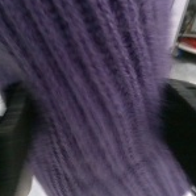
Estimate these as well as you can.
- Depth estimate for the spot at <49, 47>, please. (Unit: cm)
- Roughly 7.5 cm.
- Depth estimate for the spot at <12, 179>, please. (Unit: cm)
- Roughly 7.2 cm.
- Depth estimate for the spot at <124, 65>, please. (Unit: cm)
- Roughly 9.1 cm.
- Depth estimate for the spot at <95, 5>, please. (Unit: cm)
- Roughly 7.1 cm.
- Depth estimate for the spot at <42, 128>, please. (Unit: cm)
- Roughly 8.9 cm.
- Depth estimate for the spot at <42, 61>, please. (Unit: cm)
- Roughly 7.7 cm.
